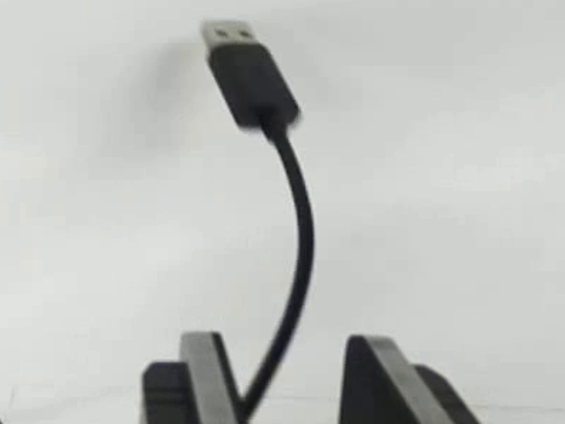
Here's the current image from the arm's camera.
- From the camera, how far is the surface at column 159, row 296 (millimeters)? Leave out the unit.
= 352
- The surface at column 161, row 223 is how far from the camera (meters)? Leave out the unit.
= 0.332
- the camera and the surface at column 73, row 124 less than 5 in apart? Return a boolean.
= false
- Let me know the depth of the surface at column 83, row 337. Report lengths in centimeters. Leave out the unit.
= 35.5
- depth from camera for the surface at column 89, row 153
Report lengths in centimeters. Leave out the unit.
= 30.7
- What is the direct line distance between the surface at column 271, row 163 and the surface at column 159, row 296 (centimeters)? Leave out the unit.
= 6.3
